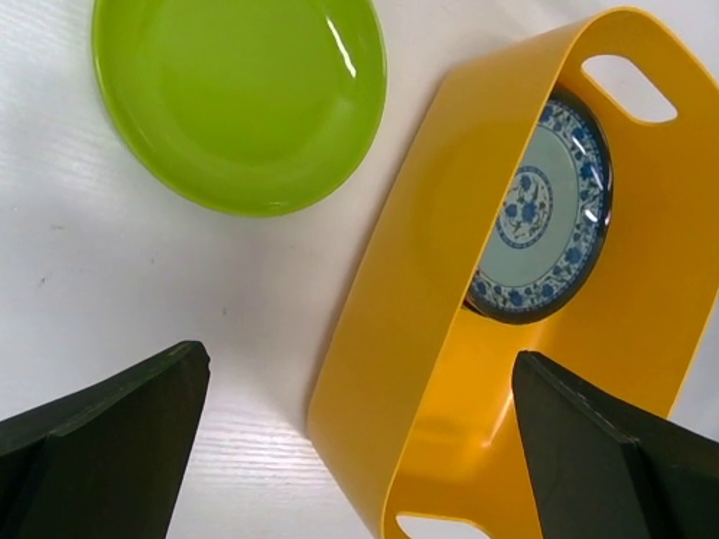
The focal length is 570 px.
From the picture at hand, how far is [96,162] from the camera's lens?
0.899 feet

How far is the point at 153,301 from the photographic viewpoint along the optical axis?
0.30 m

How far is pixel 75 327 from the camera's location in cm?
28.2

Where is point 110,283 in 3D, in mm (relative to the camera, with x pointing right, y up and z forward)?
(-124, -7, 287)

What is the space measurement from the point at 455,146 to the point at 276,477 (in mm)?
229

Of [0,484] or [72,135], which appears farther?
[72,135]

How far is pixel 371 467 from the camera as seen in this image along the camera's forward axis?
10.49 inches

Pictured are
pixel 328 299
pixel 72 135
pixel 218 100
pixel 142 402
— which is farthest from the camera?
pixel 328 299

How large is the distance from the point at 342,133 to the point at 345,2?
6.8cm

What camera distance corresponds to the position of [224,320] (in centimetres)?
31.9

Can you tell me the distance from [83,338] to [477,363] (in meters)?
0.27

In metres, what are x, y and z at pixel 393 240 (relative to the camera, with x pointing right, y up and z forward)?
(0.019, 0.016, 0.321)

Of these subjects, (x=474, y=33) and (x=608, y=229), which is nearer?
(x=474, y=33)

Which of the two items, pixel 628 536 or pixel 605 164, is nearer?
pixel 628 536

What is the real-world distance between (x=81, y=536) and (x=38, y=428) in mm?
19

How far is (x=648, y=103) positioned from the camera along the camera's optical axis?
470mm

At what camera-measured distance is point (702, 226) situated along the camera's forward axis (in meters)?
0.38

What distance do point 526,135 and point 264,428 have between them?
0.23 meters

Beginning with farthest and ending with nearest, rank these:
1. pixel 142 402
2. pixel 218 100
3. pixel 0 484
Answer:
pixel 218 100
pixel 142 402
pixel 0 484

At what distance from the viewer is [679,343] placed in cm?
37.9

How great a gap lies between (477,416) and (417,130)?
8.71 inches

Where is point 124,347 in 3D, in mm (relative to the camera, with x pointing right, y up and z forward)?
(-121, -41, 296)

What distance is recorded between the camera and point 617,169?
430mm
